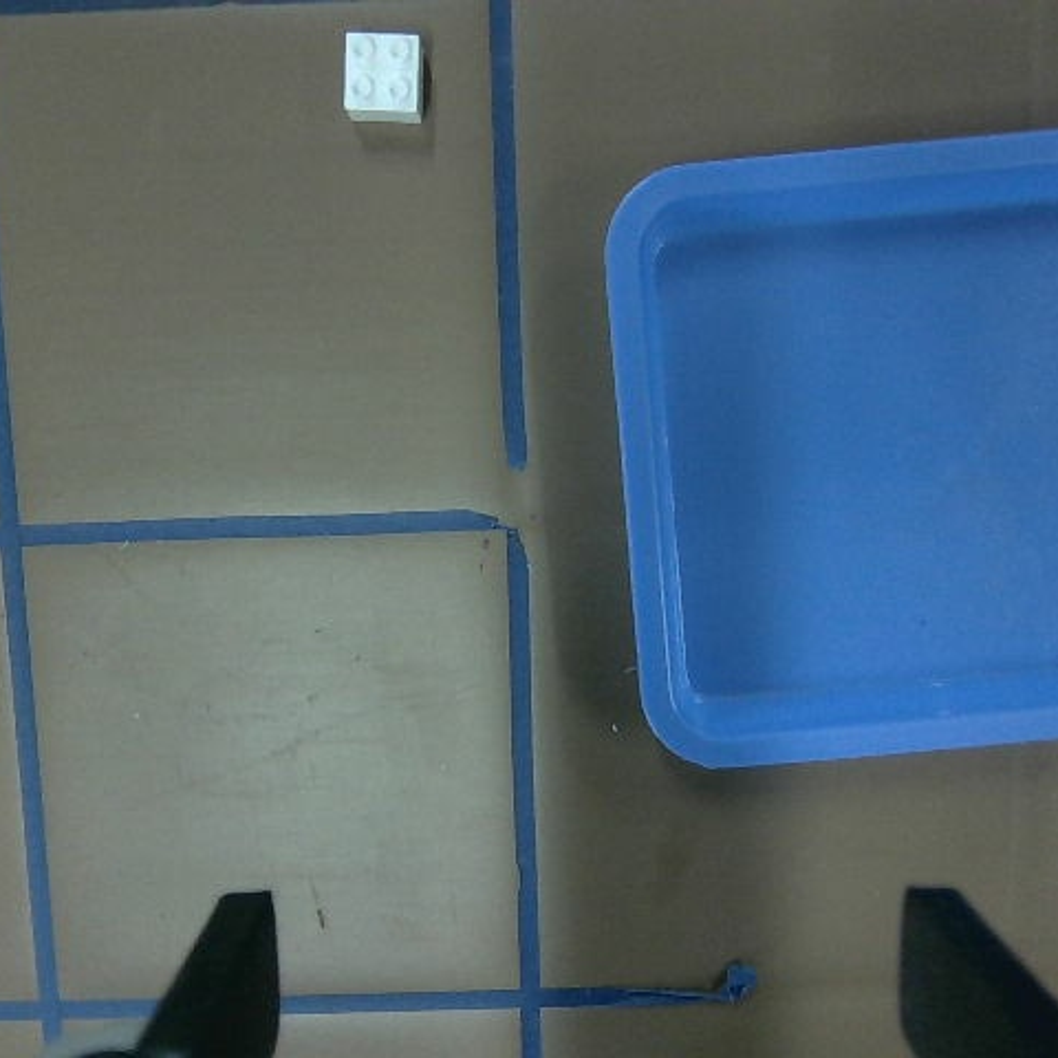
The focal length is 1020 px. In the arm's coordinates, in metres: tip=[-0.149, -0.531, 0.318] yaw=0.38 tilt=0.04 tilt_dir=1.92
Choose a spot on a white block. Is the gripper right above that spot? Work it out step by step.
White block: at (380, 71)
Where the gripper would land: (546, 605)
Gap right in the image: about -0.068 m
Gap up in the image: about 0.240 m
Image right, in the arm's axes = (cos(yaw), sin(yaw)) = (cos(0.38), sin(0.38)) = (0.929, 0.371)
Image up, in the arm's axes = (-sin(yaw), cos(yaw)) = (-0.371, 0.929)
Move = gap right * image right + gap up * image up = -0.068 * (0.929, 0.371) + 0.240 * (-0.371, 0.929) = (-0.152, 0.198) m
Goal = tip + move = (-0.149, -0.531) + (-0.152, 0.198) = (-0.301, -0.333) m
Distance to move = sqrt((-0.152)^2 + 0.198^2) = 0.250 m
Lined up (within 0.02 m)? 0.250 >= 0.02, so no
